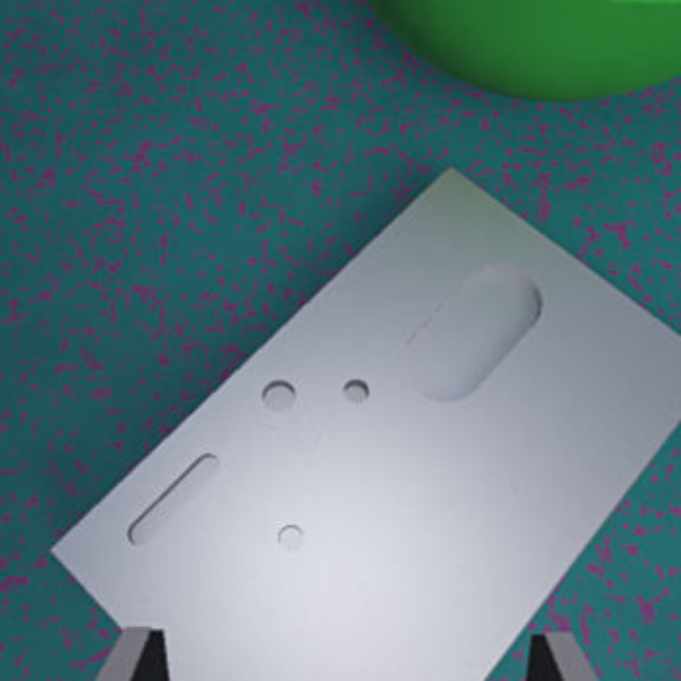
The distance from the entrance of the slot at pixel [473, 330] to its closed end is 0.4 cm.
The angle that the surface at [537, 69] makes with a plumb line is 20 degrees.
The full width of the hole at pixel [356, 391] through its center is 0.6 cm.
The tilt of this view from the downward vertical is 23 degrees.
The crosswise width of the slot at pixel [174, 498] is 0.6 cm.
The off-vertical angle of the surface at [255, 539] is 90 degrees.
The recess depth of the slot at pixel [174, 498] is 0.3 cm.
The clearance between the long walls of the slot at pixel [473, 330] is 2.1 cm.
